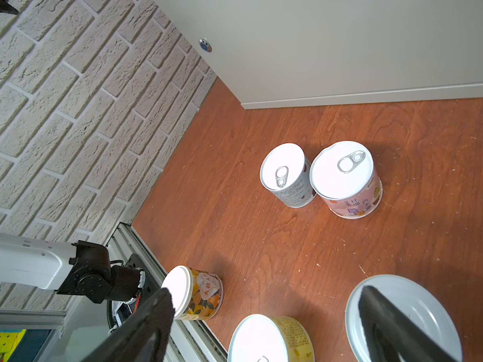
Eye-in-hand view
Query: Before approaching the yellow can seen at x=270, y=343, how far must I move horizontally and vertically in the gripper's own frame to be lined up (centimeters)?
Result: Right: 0.7 centimeters, down: 14.4 centimeters.
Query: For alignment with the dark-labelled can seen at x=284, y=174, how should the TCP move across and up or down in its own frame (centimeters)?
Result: Right: 3.1 centimeters, down: 4.0 centimeters.
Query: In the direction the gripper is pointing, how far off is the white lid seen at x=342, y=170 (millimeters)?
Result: Approximately 163 millimeters.
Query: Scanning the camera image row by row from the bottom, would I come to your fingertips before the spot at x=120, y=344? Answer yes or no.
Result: No.
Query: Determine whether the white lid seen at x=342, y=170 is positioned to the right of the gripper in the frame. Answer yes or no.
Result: Yes.
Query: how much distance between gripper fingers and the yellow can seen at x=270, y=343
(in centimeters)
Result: Approximately 15.4 centimeters.
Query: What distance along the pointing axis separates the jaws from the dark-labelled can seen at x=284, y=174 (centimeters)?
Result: Approximately 20.7 centimeters.
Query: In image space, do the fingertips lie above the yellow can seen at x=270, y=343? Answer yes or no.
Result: Yes.
